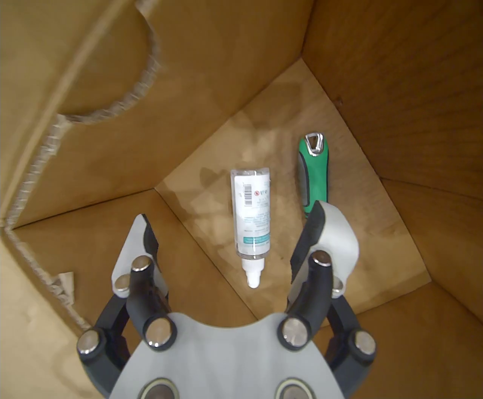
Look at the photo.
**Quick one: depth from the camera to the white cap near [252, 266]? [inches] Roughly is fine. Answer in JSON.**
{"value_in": 8}

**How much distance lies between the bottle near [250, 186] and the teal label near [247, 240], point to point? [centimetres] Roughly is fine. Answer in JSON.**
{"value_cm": 6}

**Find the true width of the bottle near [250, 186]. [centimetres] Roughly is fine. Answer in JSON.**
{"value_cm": 4}

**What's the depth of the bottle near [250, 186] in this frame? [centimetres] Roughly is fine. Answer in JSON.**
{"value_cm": 18}

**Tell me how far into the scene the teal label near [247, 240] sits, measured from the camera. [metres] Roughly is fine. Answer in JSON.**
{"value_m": 0.20}

